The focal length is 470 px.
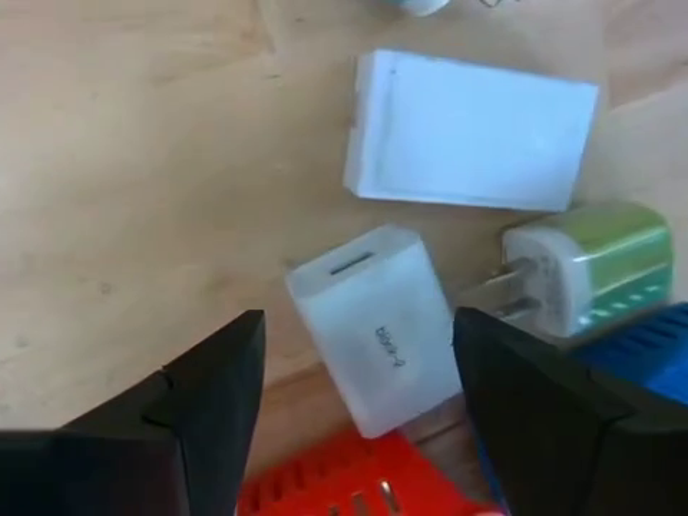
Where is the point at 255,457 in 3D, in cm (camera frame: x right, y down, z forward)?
(-2.9, 6.4, 15.0)

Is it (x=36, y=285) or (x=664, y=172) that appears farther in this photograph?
(x=664, y=172)

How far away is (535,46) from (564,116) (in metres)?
0.024

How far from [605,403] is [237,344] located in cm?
5.8

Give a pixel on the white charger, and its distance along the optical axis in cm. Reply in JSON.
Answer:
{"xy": [380, 344], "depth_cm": 12.4}

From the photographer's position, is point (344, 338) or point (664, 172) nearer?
point (344, 338)

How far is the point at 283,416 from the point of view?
149 mm

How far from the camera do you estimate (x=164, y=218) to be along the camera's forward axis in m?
0.122

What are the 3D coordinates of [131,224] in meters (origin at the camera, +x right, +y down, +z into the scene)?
(-0.056, -0.009, 0.121)

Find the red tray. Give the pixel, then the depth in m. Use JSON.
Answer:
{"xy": [350, 480], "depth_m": 0.136}

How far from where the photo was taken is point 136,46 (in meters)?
0.109

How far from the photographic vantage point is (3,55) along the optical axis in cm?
10.3

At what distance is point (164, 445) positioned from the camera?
2.12 inches

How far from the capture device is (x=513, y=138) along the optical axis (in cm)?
12.5

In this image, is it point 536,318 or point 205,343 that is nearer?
point 205,343

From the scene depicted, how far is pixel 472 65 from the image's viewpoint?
4.57 inches

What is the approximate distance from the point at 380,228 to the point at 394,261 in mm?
22

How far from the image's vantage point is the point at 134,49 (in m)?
0.109

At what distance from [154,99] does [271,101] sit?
0.029 m
